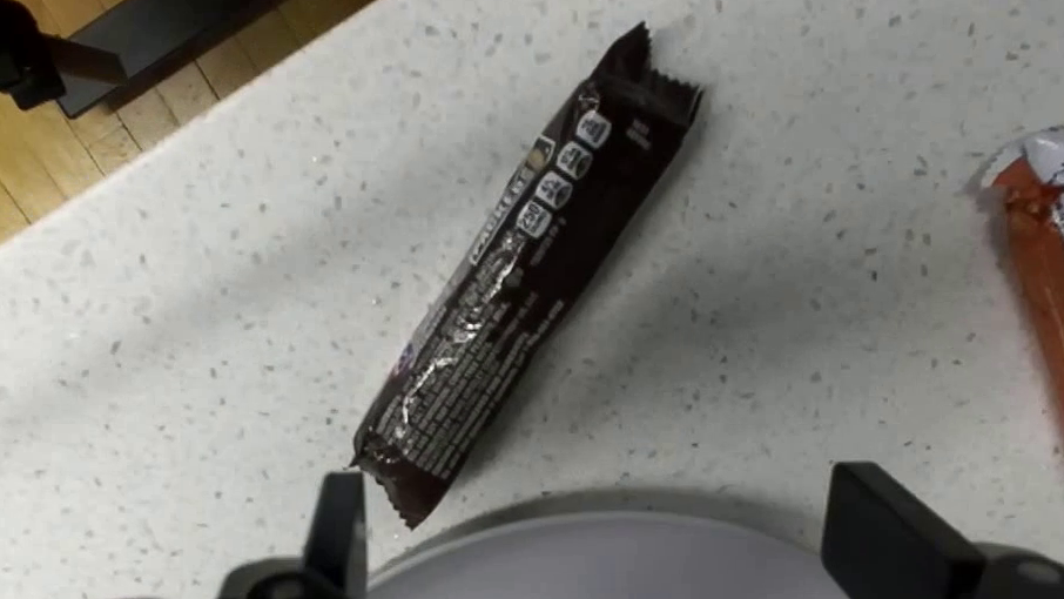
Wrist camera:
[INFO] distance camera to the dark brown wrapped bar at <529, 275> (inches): 8.6
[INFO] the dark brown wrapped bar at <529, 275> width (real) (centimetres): 3.1
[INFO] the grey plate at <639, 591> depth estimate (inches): 10.6
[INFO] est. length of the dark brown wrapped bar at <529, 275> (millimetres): 132
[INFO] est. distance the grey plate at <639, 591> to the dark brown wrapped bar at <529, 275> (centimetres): 11.3
